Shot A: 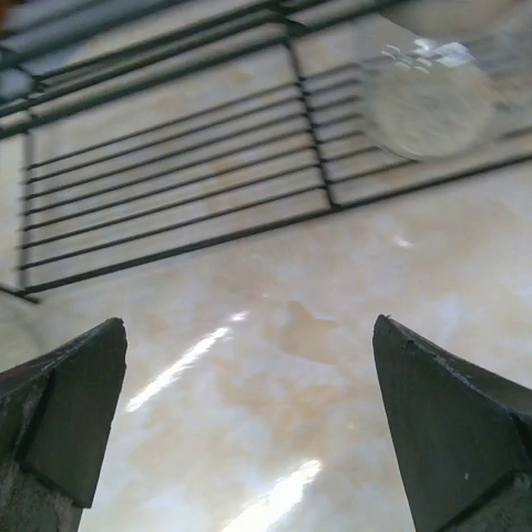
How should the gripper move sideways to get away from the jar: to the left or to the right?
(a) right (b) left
b

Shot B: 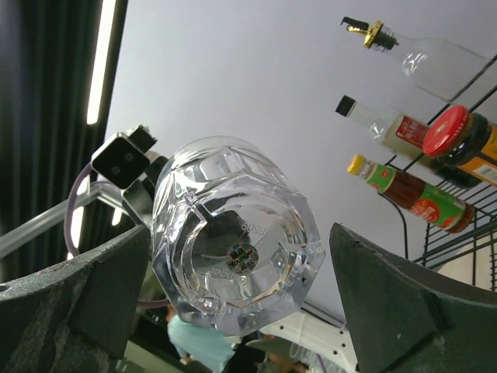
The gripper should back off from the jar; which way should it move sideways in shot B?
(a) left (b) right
a

